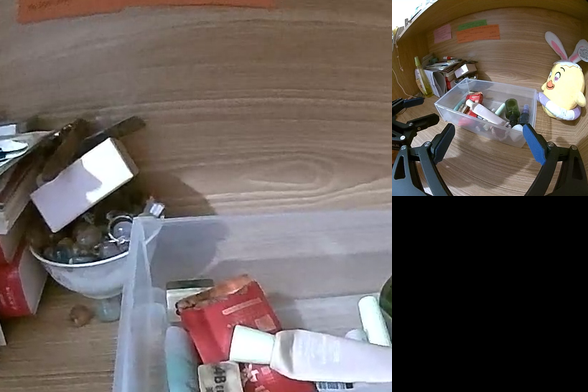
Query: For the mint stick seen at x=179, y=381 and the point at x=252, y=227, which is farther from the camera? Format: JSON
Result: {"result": "point at x=252, y=227"}
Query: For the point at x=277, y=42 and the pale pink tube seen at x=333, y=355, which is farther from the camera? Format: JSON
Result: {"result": "point at x=277, y=42"}
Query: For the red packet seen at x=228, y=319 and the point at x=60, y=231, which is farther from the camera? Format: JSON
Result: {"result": "point at x=60, y=231"}
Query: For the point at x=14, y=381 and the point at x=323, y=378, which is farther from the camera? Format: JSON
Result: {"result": "point at x=14, y=381"}
